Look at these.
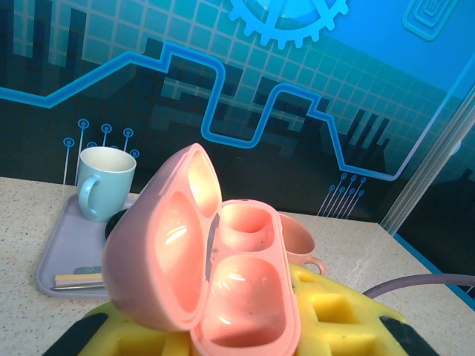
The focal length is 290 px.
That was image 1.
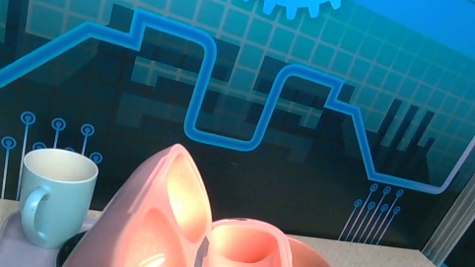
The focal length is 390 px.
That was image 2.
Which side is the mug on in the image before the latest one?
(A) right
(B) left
B
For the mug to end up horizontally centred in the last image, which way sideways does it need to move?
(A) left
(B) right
B
